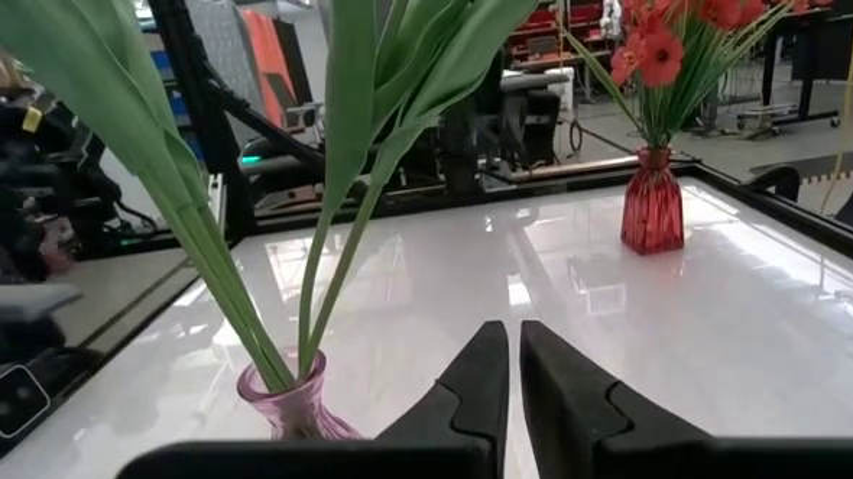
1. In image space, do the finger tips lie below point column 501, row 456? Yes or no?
No.
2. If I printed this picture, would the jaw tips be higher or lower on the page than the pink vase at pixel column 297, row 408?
Higher.
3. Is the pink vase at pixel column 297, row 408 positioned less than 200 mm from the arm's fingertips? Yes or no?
Yes.
